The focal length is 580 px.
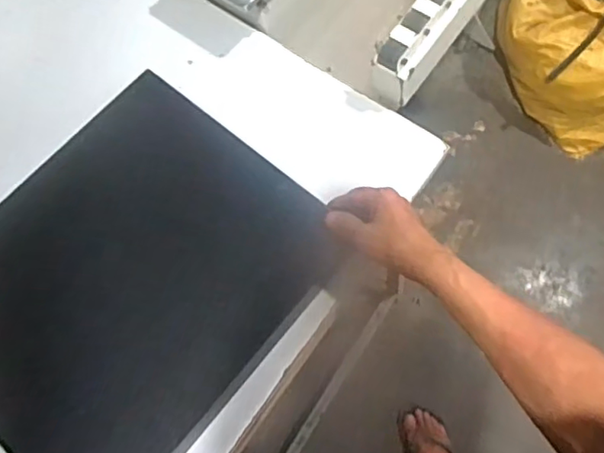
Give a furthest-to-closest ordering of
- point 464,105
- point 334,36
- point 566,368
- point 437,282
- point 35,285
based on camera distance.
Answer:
point 464,105, point 334,36, point 35,285, point 437,282, point 566,368

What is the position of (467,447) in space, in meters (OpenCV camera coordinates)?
(0.426, 0.554, 1.503)

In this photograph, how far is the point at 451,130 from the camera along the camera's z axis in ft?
5.615

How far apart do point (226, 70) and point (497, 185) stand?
41.63 inches

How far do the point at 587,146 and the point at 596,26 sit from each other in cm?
36.7

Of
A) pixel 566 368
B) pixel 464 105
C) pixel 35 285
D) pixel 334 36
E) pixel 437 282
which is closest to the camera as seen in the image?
pixel 566 368

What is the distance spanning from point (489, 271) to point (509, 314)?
3.685 feet

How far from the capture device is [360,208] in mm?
623

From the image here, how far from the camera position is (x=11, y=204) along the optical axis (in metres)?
0.715

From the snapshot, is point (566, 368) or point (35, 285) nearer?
point (566, 368)

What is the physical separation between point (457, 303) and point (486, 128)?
1265 millimetres

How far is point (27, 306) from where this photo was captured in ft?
2.342

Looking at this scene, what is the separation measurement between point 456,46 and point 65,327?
145.8 cm

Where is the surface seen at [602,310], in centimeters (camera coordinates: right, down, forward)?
(79.7, 22.4, 147.9)

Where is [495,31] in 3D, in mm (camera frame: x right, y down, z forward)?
(592, -594, 1663)

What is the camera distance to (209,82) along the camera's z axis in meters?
0.808

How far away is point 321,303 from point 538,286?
1055 mm

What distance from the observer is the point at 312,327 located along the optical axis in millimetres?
665

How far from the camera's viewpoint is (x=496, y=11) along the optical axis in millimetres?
1634

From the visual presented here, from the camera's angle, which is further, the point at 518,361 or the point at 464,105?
the point at 464,105

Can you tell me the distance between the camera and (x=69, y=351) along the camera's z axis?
2.315 feet

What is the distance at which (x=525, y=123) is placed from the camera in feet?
5.527
